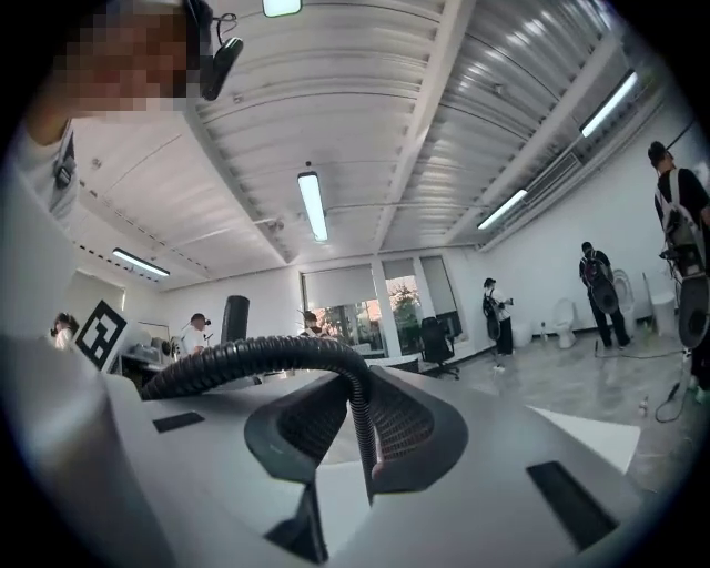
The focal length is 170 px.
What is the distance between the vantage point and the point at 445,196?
231.7 cm

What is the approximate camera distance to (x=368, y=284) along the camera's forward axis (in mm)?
3651

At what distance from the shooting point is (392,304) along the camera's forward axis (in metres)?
3.552

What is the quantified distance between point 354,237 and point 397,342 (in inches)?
89.01

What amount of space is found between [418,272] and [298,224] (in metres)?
2.707

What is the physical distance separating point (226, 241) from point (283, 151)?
74.79 inches

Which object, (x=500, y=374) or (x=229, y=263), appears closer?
(x=500, y=374)

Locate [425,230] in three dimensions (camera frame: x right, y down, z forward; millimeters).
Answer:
(1406, -1175, 3296)

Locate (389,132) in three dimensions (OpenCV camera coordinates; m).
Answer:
(0.307, -1.500, 1.288)

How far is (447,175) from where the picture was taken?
1.896m

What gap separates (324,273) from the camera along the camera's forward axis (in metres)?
3.661

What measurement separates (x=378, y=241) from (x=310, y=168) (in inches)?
73.70

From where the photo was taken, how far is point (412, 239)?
3563mm

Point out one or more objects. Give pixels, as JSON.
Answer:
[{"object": "ribbed black hose", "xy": [266, 357]}]

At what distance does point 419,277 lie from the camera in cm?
368.3

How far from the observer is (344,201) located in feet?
7.157

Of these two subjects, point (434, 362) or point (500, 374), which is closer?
point (500, 374)
